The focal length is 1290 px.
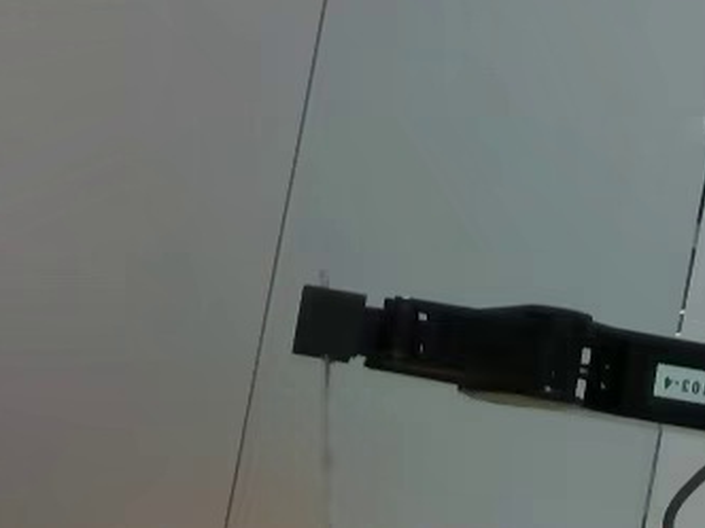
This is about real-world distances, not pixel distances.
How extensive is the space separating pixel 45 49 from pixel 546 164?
34.4cm

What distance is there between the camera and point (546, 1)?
724 mm

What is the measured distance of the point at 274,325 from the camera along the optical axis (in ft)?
1.901

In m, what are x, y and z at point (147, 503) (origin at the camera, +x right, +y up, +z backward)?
(-0.085, -0.099, -0.530)

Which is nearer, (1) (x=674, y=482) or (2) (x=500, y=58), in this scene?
(2) (x=500, y=58)

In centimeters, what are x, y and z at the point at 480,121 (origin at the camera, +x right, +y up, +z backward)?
(6.8, 7.5, -68.8)

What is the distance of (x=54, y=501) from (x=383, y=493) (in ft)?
0.672

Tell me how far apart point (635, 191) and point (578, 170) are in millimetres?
73

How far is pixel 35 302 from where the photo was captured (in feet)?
1.580

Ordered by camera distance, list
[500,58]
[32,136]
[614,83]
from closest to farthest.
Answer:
[32,136], [500,58], [614,83]

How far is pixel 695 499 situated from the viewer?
86.2 cm

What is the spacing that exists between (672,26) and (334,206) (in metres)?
0.339

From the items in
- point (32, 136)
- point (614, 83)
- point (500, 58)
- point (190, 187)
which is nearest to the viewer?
point (32, 136)

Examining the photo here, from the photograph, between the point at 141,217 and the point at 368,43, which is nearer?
the point at 141,217

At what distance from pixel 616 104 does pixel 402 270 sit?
0.224 metres

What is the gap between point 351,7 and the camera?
0.603 metres

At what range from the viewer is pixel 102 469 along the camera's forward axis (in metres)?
0.510

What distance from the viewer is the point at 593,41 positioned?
0.765 m

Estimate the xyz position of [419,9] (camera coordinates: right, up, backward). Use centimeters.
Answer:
(3.3, 12.4, -64.1)

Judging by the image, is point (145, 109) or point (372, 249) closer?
point (145, 109)

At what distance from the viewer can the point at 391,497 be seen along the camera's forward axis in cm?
65.5

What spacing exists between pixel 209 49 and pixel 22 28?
0.090 metres

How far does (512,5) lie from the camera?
27.59 inches
